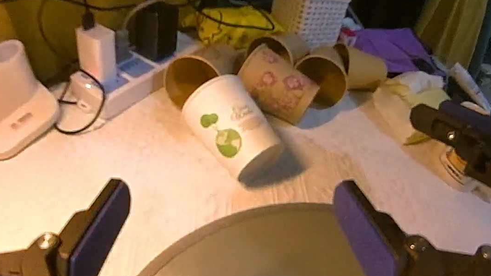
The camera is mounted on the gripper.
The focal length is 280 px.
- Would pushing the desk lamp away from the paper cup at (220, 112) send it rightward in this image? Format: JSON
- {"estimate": "no"}
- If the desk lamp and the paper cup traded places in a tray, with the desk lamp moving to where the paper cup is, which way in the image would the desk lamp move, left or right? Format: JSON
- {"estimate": "right"}
